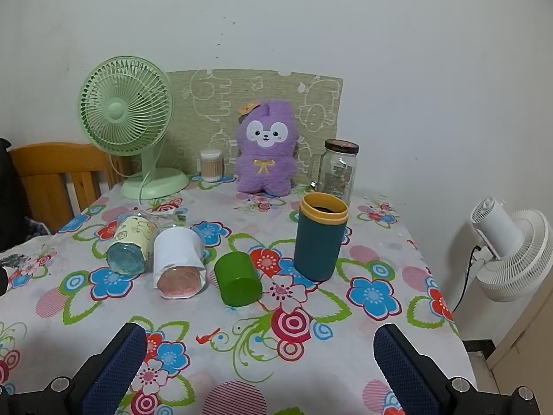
how long the white-wrapped cup at 179,270 in real life
(Unit: centimetres) A rough figure will do. Number only.
9
Before I do anything, I need to know how wide the purple plush toy is. (Unit: centimetres) A rough figure will do. Number only.
12
Find the true width of the white-wrapped cup at 179,270. (Unit: centimetres) A rough figure will do. Number only.
6
What is the distance between the white-wrapped cup at 179,270 and the green fan at 125,96, measured point to point? (Unit: centimetres) A rough figure will do. Number only.
37
Identify whichever of the white-wrapped cup at 179,270 and the purple plush toy lies farther from the camera.
purple plush toy
